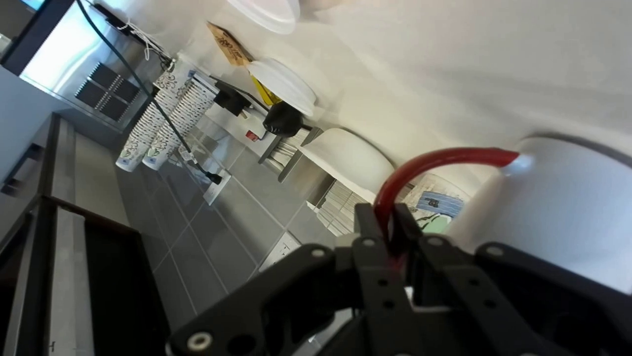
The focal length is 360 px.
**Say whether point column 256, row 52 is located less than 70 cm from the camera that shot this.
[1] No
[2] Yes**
2

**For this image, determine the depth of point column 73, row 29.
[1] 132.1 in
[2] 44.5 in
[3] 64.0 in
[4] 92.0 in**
3

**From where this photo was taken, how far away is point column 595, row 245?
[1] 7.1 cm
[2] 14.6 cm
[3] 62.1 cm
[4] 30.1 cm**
2

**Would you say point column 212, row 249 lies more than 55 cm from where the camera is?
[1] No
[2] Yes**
2

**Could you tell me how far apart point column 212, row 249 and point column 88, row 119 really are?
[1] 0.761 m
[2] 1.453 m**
2

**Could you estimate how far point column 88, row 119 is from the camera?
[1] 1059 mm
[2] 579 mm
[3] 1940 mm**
3

